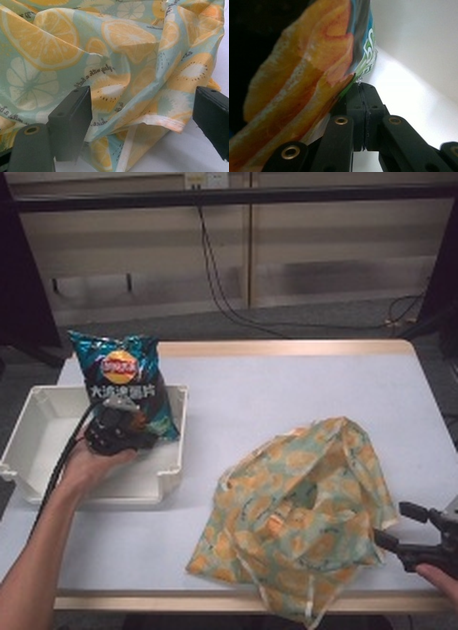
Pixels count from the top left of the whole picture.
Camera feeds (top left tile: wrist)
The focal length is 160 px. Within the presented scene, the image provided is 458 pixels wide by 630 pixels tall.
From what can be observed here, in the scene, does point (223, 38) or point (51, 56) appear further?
point (223, 38)

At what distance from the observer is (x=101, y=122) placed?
11.3 cm

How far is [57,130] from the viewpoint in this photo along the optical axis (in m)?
0.07

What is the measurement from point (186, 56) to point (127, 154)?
100mm

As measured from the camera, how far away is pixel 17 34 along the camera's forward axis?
0.392 feet

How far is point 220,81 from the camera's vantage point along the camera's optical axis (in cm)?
17.0

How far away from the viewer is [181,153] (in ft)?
0.43

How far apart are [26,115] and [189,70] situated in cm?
13.1

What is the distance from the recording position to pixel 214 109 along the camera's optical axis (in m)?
0.07

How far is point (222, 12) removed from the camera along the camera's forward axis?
5.61 inches

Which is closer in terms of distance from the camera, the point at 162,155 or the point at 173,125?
the point at 173,125

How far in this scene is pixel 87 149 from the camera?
5.62 inches

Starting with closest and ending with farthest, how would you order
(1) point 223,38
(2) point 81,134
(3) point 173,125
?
(2) point 81,134
(3) point 173,125
(1) point 223,38

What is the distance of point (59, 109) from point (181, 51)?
0.356ft

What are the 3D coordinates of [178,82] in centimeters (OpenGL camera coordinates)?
(5.3, 0.3, -12.4)

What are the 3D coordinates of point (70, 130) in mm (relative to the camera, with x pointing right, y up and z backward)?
(-19, -19, -68)

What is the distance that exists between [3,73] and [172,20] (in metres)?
0.14
